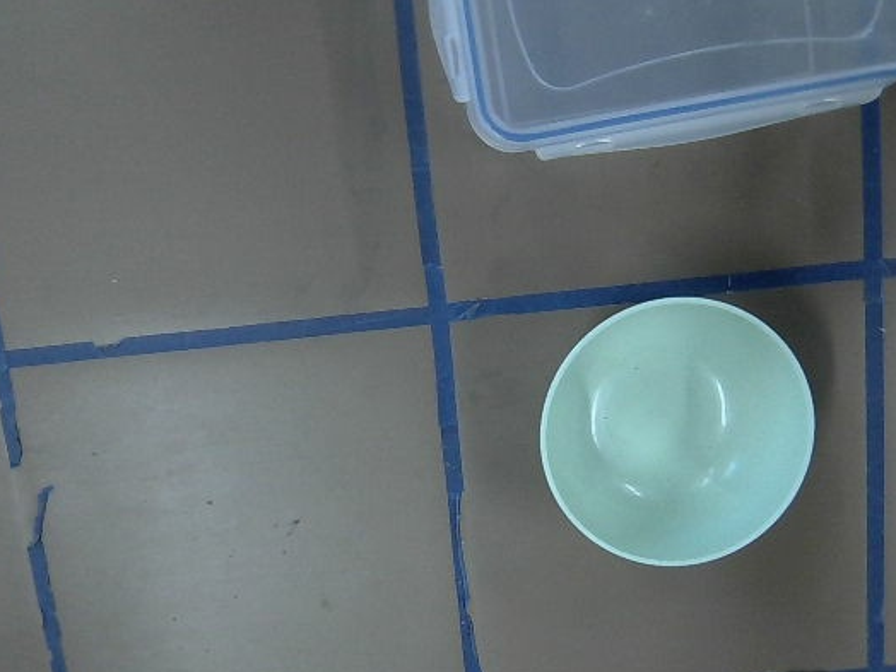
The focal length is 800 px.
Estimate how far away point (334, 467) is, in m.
0.452
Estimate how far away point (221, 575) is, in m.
0.463
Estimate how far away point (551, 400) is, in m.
0.390
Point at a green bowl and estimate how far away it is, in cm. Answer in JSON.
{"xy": [677, 416], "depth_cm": 44.2}
